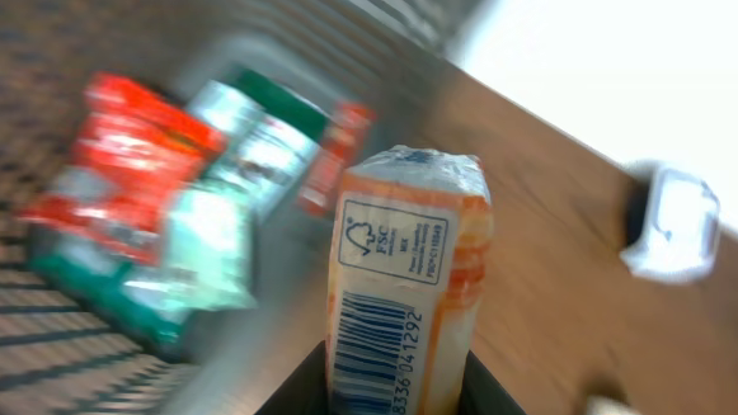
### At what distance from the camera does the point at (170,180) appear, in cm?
41.1

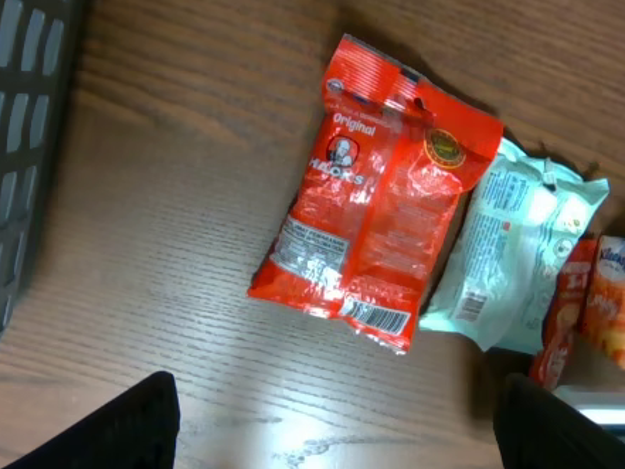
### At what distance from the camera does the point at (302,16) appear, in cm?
27.3

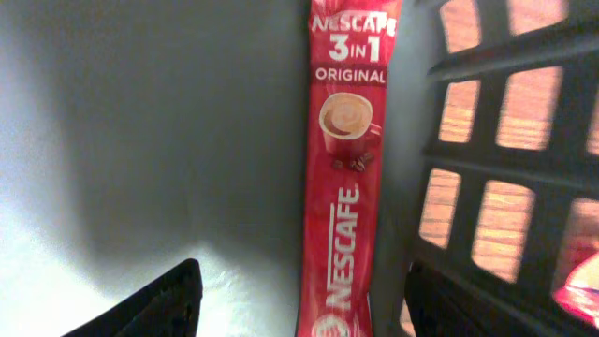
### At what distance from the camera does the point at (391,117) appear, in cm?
11.6

